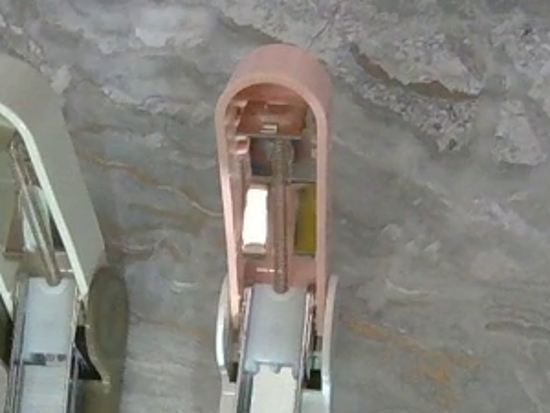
The range from the camera to the spot at x=385, y=290 is 18.9 cm.
The range from the camera to the spot at x=446, y=301 is 18.6 cm.
The range from the camera to the spot at x=180, y=358 is 18.9 cm.
The range from the camera to the spot at x=17, y=279 is 17.6 cm.
The range from the camera to the spot at x=87, y=90 is 22.0 cm.
The range from the camera to the spot at x=385, y=234 is 19.4 cm.
The distance between the lens and the spot at x=299, y=245 is 16.5 cm.
The distance from the spot at x=17, y=279 to the spot at x=299, y=245 is 6.9 cm.
